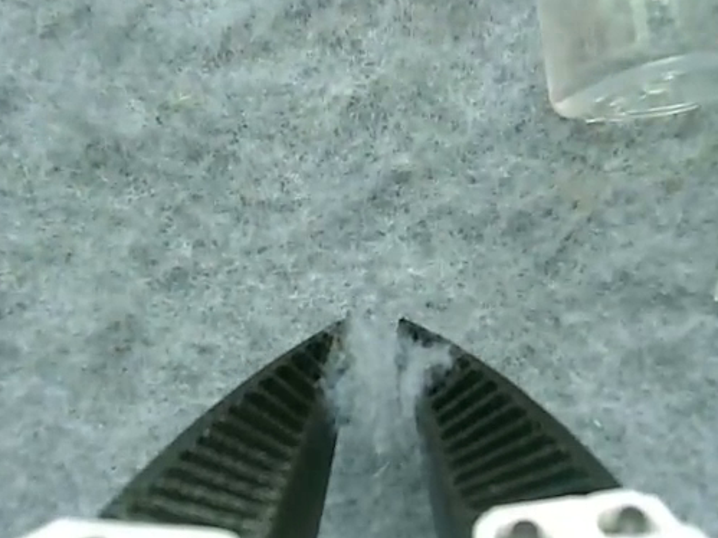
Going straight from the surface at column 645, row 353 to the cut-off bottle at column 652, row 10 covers sixty-six millimetres.
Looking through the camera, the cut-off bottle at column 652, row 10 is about one hundred two millimetres away.
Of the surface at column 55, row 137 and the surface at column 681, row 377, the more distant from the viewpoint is the surface at column 55, row 137.
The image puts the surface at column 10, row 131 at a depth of one hundred fifty-one millimetres.
